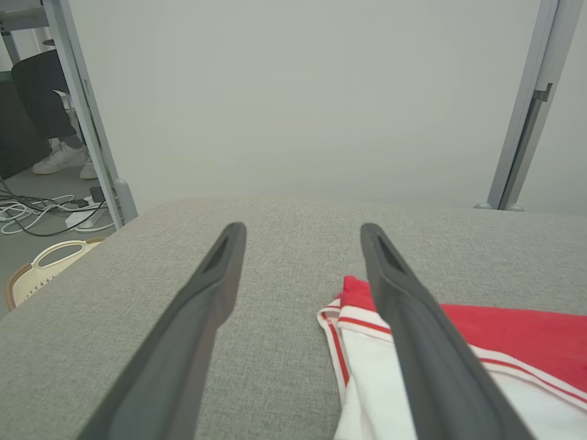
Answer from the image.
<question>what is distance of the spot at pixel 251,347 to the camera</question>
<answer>Around 8.8 inches.</answer>
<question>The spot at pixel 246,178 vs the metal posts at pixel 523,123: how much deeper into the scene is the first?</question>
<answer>Around 8.7 inches, I think.</answer>
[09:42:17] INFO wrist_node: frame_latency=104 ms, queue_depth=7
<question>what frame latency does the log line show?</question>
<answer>the log line shows a frame latency of 104 ms.</answer>
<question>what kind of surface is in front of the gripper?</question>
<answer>a grey, fabric-like surface</answer>
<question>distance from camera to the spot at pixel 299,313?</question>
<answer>About 9.7 inches from the camera.</answer>
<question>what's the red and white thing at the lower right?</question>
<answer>a piece of folded fabric</answer>
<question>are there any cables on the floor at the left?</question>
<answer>yes, there are</answer>
